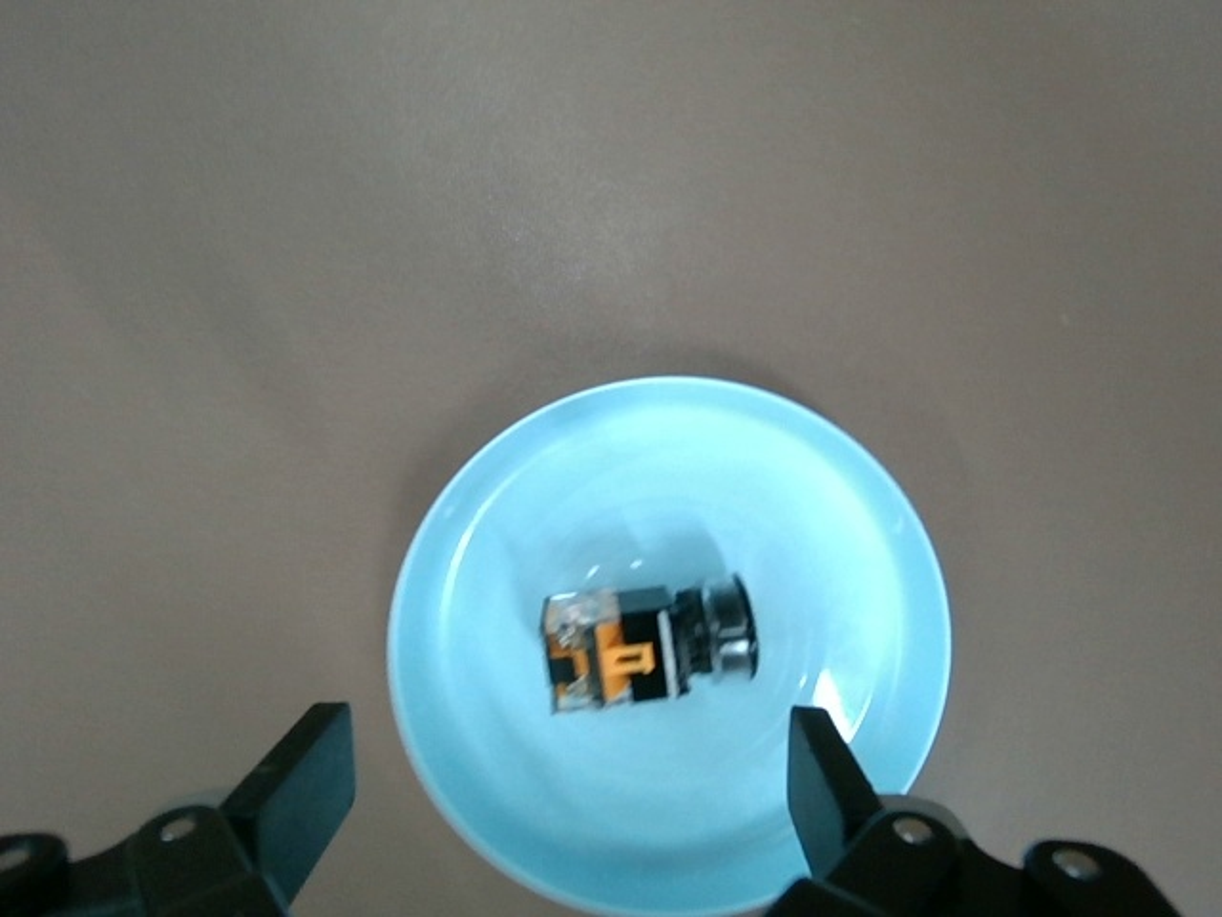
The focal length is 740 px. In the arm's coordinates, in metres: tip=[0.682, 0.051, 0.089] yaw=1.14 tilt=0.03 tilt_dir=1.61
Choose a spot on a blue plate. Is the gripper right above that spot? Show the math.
Blue plate: pixel (646, 482)
Going straight down, the gripper lands at: (577, 650)
Gap right in the image ≈ 0.024 m
Gap up in the image ≈ 0.049 m
Image right, in the arm's axes = (cos(yaw), sin(yaw)) = (cos(1.14), sin(1.14)) = (0.418, 0.909)
Image up, in the arm's axes = (-sin(yaw), cos(yaw)) = (-0.909, 0.418)
Move = gap right × image right + gap up × image up = 0.024 × (0.418, 0.909) + 0.049 × (-0.909, 0.418) = (-0.035, 0.042) m
Goal = tip + move = (0.682, 0.051) + (-0.035, 0.042) = (0.647, 0.093) m
Distance to move = √((-0.035)² + 0.042²) = 0.055 m
Lined up (within 0.02 m)? 0.055 ≥ 0.02, so no
